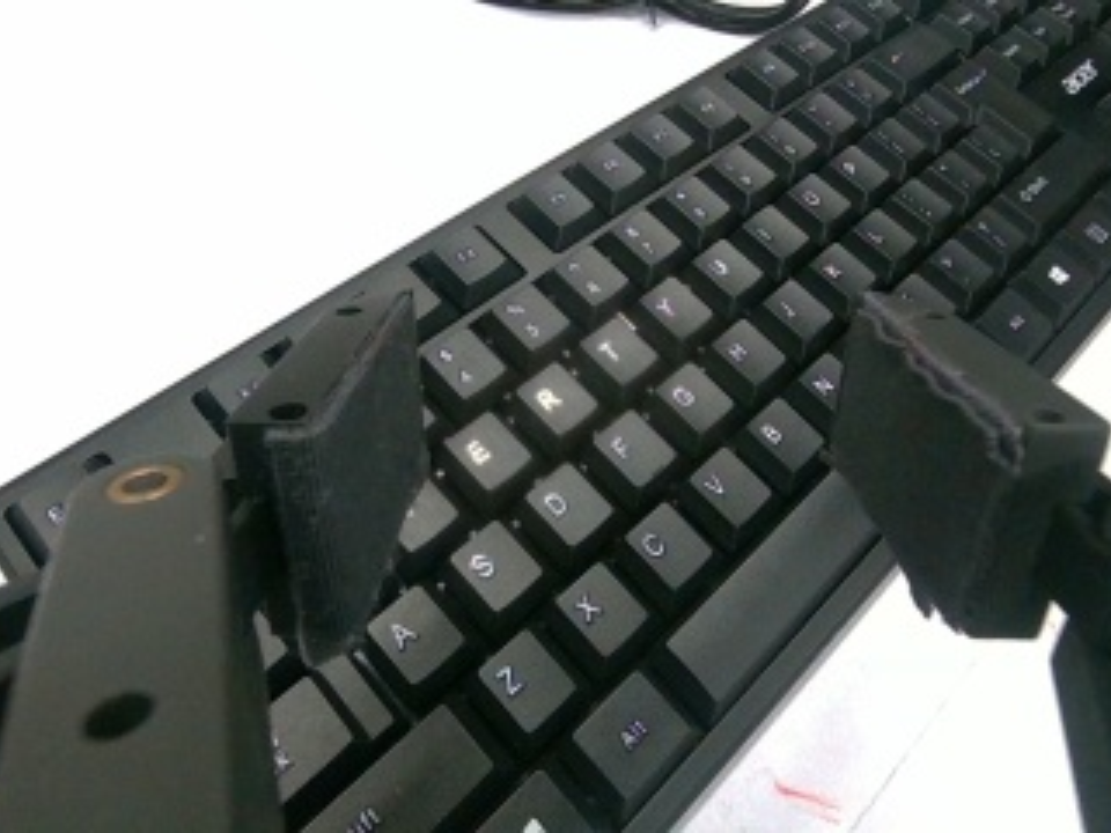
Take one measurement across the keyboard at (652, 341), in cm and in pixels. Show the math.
Physical size: about 13.2 cm
Opposite edges: (547, 166), (834, 641)
Size in the image = sqrt((834 - 547)^2 + (641 - 166)^2) = 555 px
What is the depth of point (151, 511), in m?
0.071
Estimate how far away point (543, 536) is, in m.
0.148
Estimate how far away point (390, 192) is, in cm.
20.9
